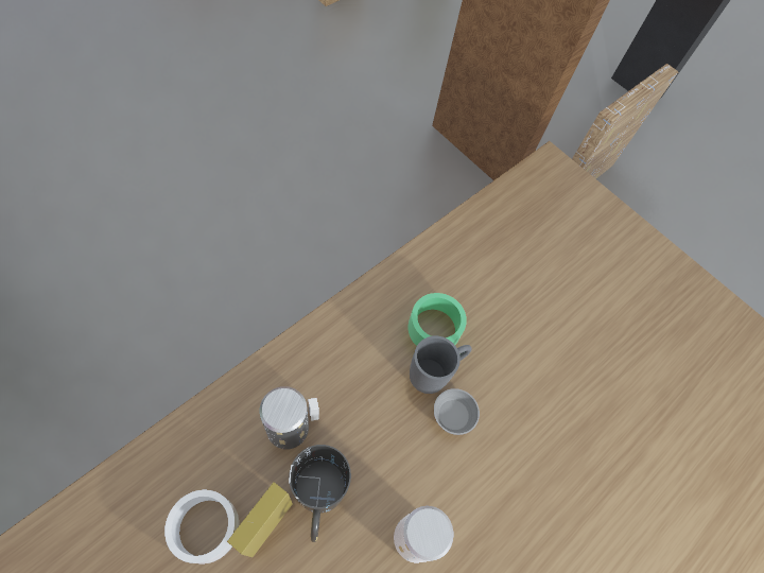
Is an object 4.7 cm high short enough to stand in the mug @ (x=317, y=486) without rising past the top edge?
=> Yes
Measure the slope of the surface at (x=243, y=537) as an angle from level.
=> 0 degrees
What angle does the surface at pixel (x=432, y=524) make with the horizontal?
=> 0 degrees
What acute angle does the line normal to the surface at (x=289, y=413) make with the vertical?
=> 0 degrees
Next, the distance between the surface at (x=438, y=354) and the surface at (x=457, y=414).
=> 10.2 cm
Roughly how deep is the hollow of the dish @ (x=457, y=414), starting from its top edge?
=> 2.2 cm
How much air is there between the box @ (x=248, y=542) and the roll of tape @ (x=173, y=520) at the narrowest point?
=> 0.9 cm
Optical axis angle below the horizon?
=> 62 degrees
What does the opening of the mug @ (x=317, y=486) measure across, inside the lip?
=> 8.1 cm
